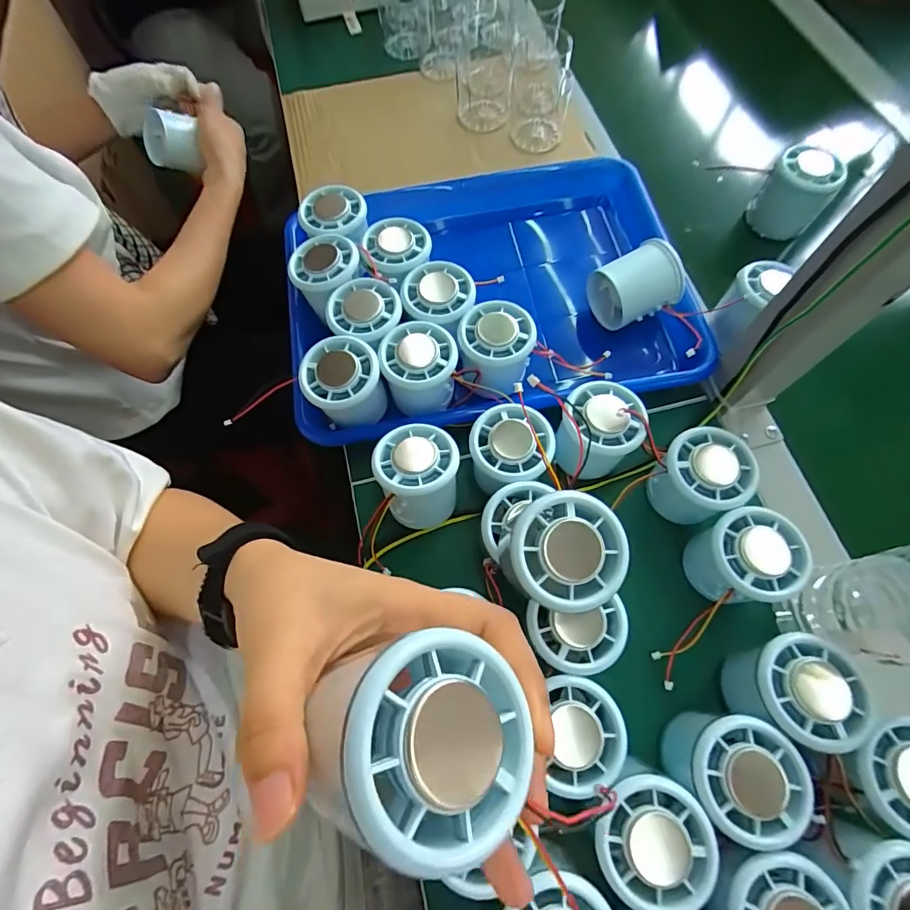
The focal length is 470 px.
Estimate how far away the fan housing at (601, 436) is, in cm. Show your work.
Edges: (599, 380), (599, 478)
Actual span ≈ 7.1 cm
Apparent span = 478 − 380 = 98 px
Depth = focal length × actual span / apparent span = 470 × 7.1 / 98 = 34.1 cm
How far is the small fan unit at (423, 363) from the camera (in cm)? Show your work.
Edges: (418, 321), (418, 415)
Actual span ≈ 7.1 cm
Apparent span = 415 − 321 = 94 px
Depth = focal length × actual span / apparent span = 470 × 7.1 / 94 = 35.5 cm
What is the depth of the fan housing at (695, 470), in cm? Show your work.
Edges: (646, 481), (758, 481)
Actual span ≈ 7.9 cm
Apparent span = 758 − 646 = 112 px
Depth = focal length × actual span / apparent span = 470 × 7.9 / 112 = 33.2 cm
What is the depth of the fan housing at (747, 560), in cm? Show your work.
Edges: (682, 555), (811, 554)
Actual span ≈ 8.5 cm
Apparent span = √((811 − 682)² + (555 − 554)²) = 129 px
Depth = focal length × actual span / apparent span = 470 × 8.5 / 129 = 31.0 cm
